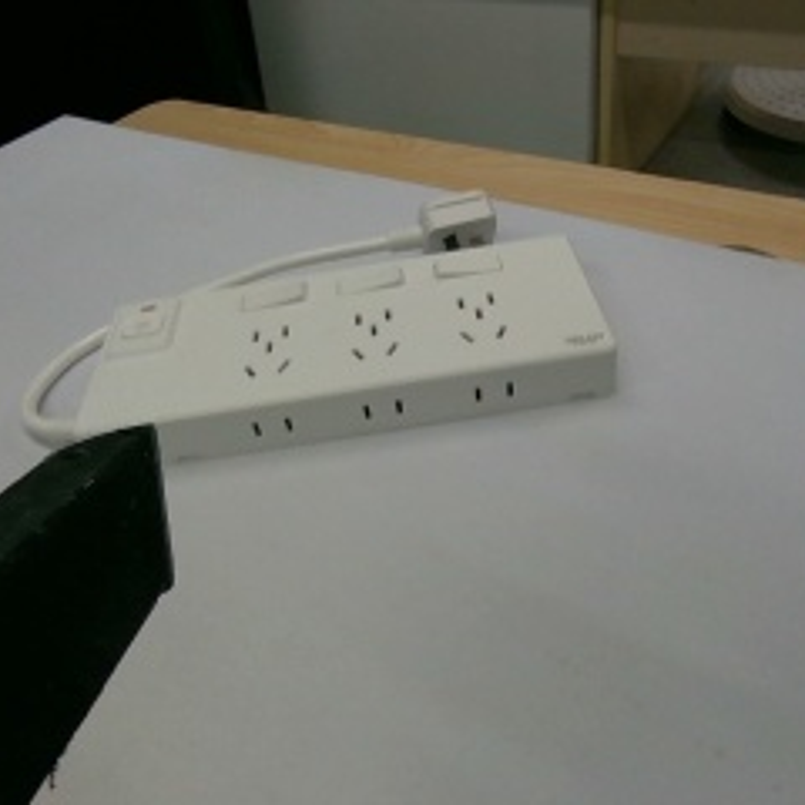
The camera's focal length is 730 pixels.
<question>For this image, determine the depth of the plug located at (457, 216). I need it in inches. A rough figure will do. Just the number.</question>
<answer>14</answer>
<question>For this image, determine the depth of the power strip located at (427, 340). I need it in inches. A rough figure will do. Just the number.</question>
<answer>12</answer>
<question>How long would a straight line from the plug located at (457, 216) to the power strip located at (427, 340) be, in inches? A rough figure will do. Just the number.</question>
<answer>3</answer>
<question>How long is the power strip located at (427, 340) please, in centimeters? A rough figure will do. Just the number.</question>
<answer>21</answer>
